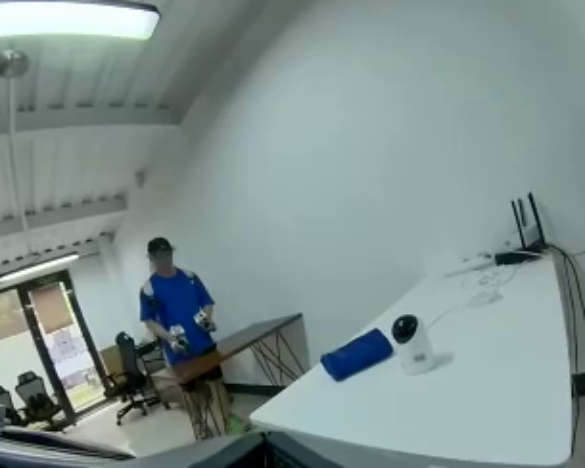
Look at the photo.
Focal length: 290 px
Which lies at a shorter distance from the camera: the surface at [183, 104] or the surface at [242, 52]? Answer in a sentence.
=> It's the surface at [242, 52].
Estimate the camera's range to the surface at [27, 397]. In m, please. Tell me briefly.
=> About 2.92m from the camera.
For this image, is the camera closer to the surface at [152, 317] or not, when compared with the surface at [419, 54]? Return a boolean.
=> False
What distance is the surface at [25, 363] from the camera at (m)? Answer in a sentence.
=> The depth is 3.15m.
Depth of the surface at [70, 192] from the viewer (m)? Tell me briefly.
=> Estimated at 2.94m.
